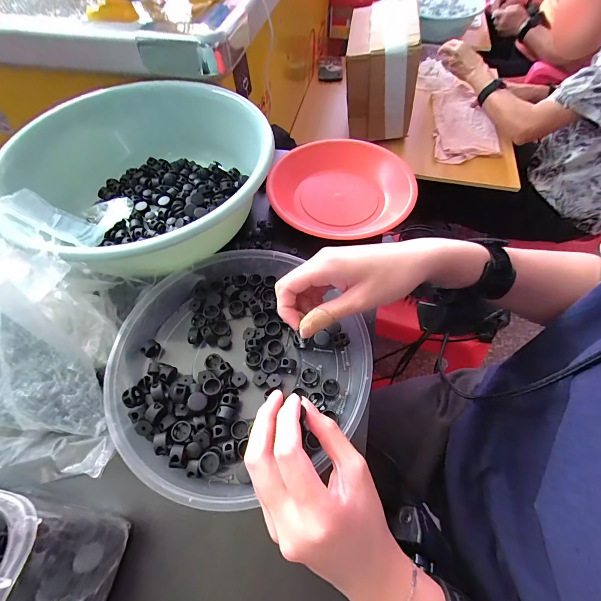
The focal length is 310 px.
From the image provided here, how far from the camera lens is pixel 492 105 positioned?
790mm

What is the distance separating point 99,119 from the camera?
1.295 ft

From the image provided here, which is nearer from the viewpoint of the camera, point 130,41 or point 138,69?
point 130,41

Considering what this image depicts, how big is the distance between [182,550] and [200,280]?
24.6 cm

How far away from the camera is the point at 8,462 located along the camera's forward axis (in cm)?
24.3

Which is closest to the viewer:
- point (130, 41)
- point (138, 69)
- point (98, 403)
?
point (98, 403)

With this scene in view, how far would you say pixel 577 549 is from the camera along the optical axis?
0.190 metres

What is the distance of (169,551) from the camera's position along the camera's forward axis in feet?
0.779

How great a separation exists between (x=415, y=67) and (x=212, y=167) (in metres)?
0.598

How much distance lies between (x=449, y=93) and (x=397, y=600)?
125.1 centimetres

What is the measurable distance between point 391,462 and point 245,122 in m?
0.489

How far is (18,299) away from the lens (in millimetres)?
285

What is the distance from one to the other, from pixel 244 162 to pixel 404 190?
22.3 centimetres

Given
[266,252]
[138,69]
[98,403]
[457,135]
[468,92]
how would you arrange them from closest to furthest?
1. [98,403]
2. [266,252]
3. [138,69]
4. [457,135]
5. [468,92]

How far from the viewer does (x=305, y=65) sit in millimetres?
1006

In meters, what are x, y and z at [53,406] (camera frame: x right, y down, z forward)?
(-0.206, 0.089, 0.257)

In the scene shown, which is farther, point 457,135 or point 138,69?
point 457,135

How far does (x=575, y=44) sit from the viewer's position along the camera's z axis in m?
1.041

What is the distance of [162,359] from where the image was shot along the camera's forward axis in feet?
1.070

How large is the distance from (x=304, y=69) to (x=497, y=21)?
2.754ft

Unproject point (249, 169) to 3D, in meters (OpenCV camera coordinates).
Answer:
(-0.071, -0.183, 0.429)

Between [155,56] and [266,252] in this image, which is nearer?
[266,252]

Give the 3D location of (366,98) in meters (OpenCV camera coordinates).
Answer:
(0.161, -0.496, 0.755)
